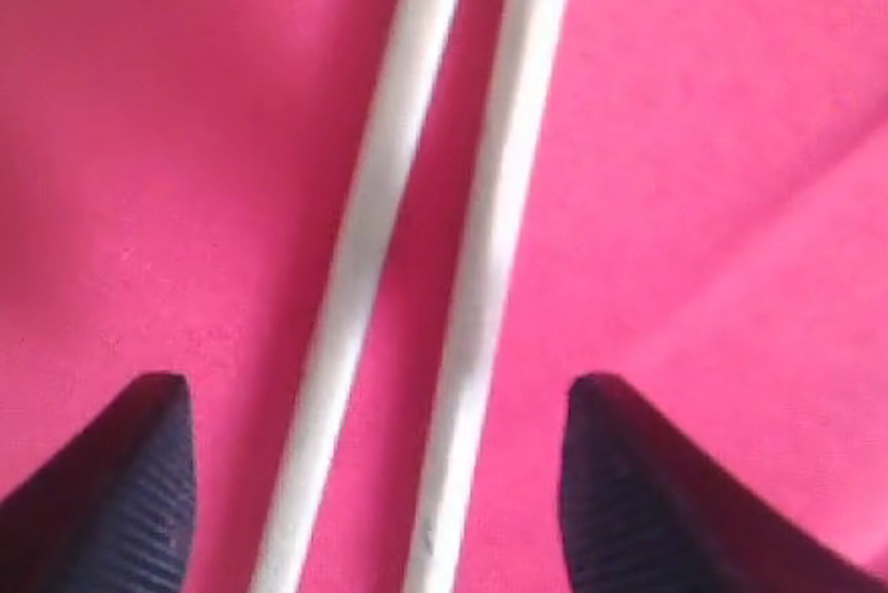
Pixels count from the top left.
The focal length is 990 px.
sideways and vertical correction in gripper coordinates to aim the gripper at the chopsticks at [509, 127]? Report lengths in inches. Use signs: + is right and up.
[0.6, 1.4]
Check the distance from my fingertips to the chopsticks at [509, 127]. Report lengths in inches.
1.6
